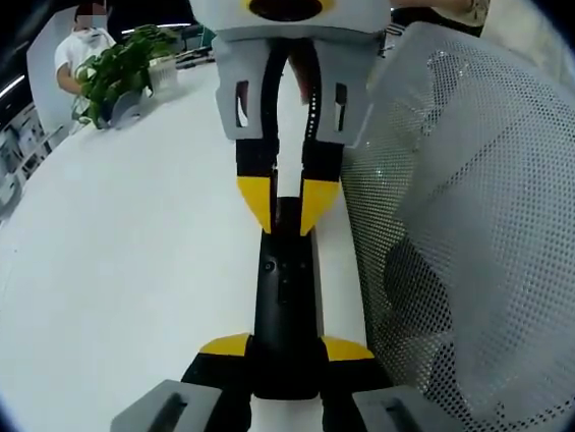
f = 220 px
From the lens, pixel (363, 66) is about 9.2 cm away.
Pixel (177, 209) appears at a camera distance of 20.0 cm.
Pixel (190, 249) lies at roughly 16.9 cm from the camera.
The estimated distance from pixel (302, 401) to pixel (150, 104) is 72.7 cm.
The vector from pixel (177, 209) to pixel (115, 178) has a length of 16.6 cm.
